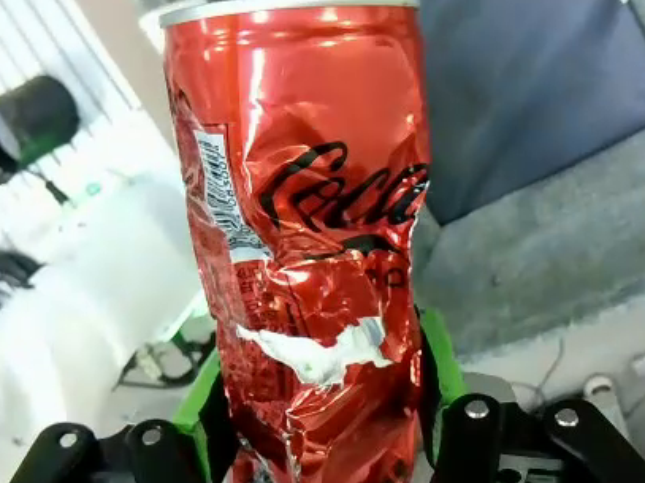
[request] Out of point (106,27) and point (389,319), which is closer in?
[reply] point (389,319)
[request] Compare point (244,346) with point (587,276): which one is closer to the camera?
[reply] point (244,346)
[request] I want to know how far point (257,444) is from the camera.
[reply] approximately 0.120 m
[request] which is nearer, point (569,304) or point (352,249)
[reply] point (352,249)
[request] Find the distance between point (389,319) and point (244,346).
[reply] approximately 0.028 m
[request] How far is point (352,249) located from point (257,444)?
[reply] approximately 0.051 m
